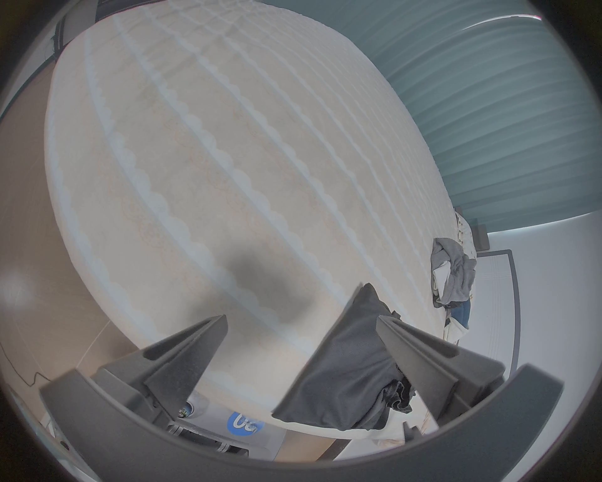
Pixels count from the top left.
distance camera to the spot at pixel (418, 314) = 13 in
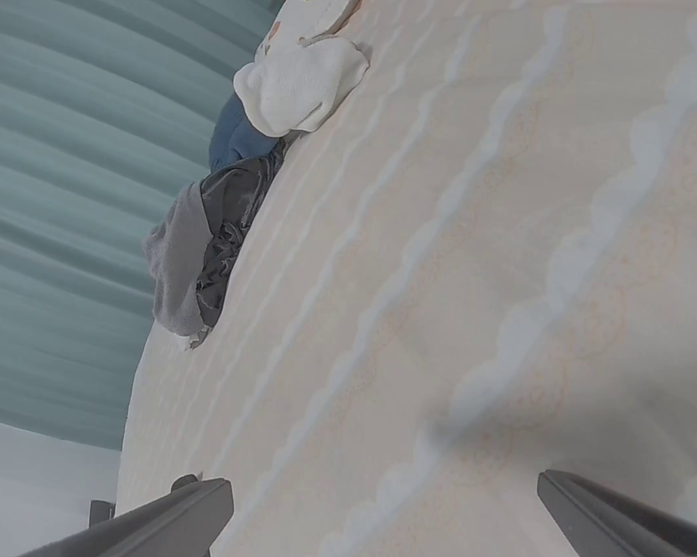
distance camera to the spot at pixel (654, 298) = 3 in
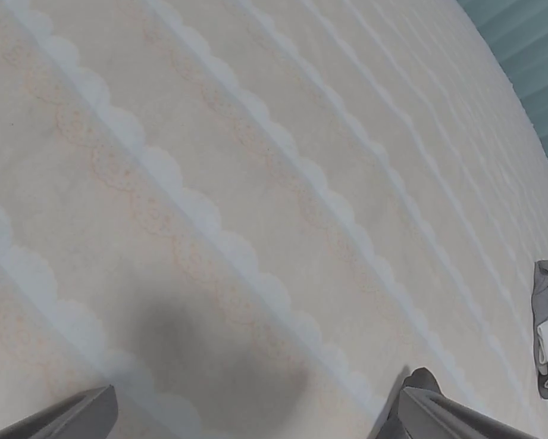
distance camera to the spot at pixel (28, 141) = 4 in
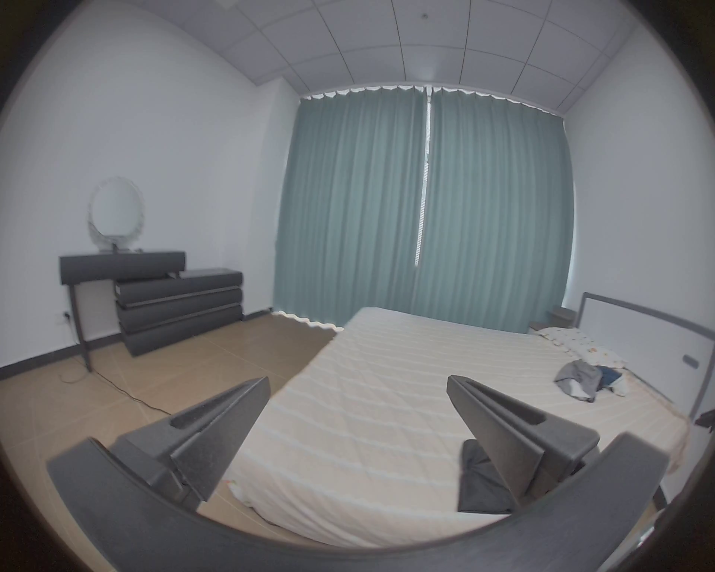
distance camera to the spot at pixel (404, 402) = 22 in
